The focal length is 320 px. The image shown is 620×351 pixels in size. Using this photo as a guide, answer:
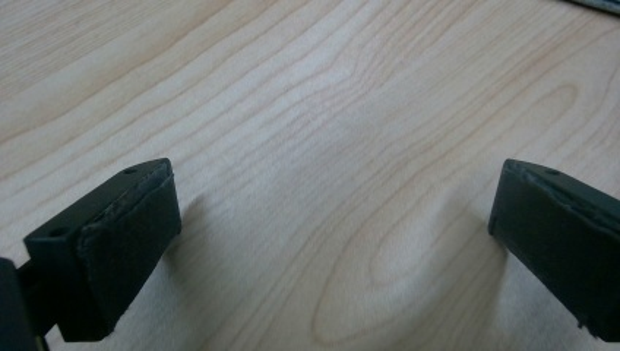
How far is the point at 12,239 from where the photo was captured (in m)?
0.09

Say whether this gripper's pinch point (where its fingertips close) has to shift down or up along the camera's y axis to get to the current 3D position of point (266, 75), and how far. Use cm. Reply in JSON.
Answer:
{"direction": "up", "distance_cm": 3.9}

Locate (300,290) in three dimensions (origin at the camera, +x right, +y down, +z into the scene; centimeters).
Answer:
(-0.3, 3.2, 8.8)

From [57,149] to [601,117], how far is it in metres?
0.19

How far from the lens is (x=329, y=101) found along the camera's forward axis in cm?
11.3

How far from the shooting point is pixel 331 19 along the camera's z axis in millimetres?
130

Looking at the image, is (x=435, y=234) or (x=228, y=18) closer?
(x=435, y=234)

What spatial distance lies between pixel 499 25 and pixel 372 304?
12.3cm

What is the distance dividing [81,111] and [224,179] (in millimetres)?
58

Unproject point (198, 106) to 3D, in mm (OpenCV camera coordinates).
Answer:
(-39, -25, 112)

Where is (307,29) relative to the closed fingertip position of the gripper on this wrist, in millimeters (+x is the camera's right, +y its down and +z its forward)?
(-11, -61, 16)

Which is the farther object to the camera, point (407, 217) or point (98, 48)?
point (98, 48)

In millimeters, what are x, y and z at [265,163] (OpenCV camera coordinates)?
(-15, -4, 104)

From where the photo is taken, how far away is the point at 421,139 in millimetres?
108

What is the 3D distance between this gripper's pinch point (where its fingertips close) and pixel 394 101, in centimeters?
3.5

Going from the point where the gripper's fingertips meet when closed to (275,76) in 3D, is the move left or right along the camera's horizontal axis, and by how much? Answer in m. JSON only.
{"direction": "left", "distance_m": 0.023}

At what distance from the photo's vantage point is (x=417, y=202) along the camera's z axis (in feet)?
0.33

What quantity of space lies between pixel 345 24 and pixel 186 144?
0.260 feet

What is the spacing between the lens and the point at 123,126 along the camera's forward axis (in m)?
0.11

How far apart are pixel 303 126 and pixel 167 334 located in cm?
7.4

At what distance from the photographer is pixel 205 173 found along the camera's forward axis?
0.10 meters

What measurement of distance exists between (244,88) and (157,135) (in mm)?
34

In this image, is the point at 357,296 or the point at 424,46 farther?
the point at 424,46

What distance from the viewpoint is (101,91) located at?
4.47 inches

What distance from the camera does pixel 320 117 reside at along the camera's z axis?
0.364ft
